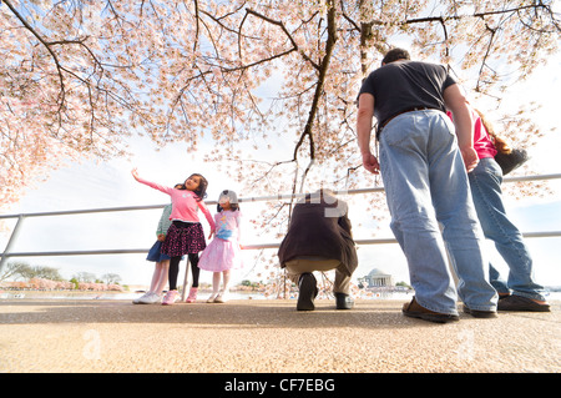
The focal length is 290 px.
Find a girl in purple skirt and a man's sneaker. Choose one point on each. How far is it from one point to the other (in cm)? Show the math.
Girl in purple skirt: at (183, 230), depth: about 287.9 cm
Man's sneaker: at (307, 292), depth: about 196.8 cm
Offset across the image: about 117.1 cm
Depth offset = 287.9 - 196.8 = 91.1 cm
Distance = sqrt(offset across the image^2 + depth offset^2) = sqrt(117.1^2 + 91.1^2) = 148.4 cm
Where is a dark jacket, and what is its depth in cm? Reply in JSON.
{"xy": [321, 232], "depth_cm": 198.6}
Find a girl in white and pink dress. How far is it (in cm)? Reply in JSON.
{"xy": [223, 246], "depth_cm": 301.3}
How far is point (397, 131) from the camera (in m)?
1.652
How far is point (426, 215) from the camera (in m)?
1.542
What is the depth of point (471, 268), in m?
1.562
